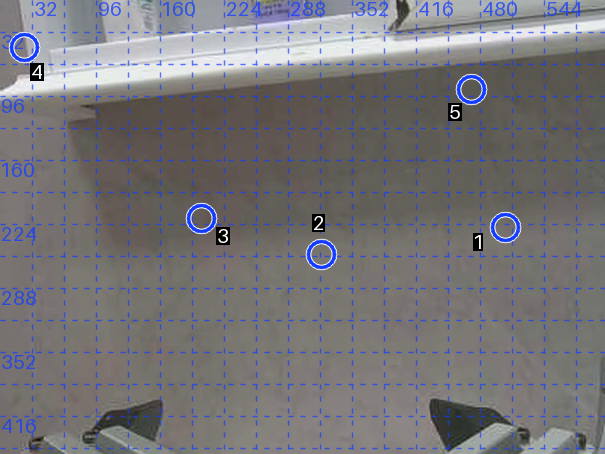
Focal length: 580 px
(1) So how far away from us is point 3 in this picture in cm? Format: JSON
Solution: {"estimate_cm": 53.2}
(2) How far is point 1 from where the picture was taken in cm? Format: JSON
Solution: {"estimate_cm": 53.1}
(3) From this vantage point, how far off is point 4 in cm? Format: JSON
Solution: {"estimate_cm": 51.7}
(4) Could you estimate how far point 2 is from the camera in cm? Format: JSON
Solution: {"estimate_cm": 53.5}
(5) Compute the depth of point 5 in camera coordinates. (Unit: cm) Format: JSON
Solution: {"estimate_cm": 51.8}
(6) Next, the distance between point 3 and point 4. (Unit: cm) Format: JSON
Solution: {"estimate_cm": 22.2}
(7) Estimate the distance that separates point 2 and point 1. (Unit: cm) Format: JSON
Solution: {"estimate_cm": 16.8}
